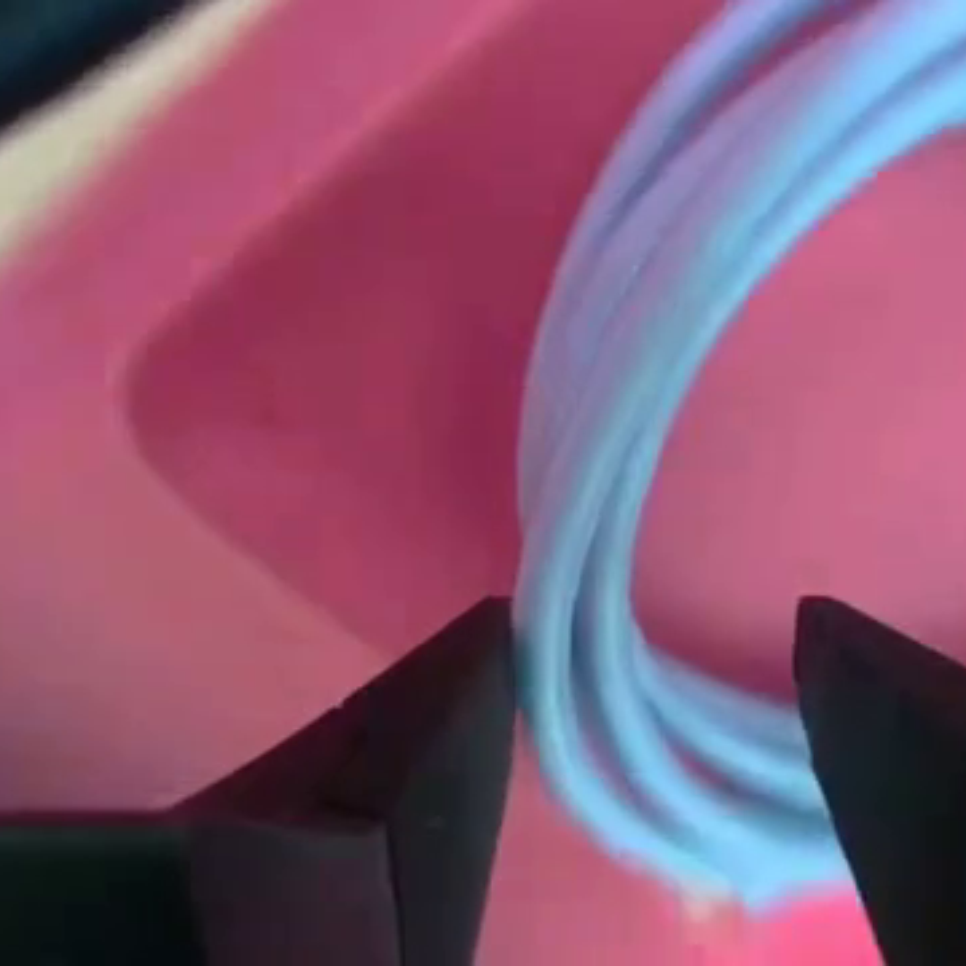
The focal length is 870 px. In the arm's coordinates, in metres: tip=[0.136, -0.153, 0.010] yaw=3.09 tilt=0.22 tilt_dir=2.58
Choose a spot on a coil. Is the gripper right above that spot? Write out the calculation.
Coil: pixel (618, 511)
Spot straight below the gripper: (653, 622)
Gap right in the picture ≈ -0.005 m
Gap up in the picture ≈ 0.018 m
Picture right, in the arm's axes = (cos(yaw), sin(yaw)) = (cos(3.09), sin(3.09)) = (-0.999, 0.052)
Picture up, in the arm's axes = (-sin(yaw), cos(yaw)) = (-0.052, -0.999)
Move = gap right × picture right + gap up × picture up = -0.005 × (-0.999, 0.052) + 0.018 × (-0.052, -0.999) = (0.004, -0.018) m
Goal = tip + move = (0.136, -0.153) + (0.004, -0.018) = (0.140, -0.171) m
Distance to move = √(0.004² + (-0.018)²) = 0.018 m
Lined up (within 0.02 m)? 0.018 < 0.02, so yes
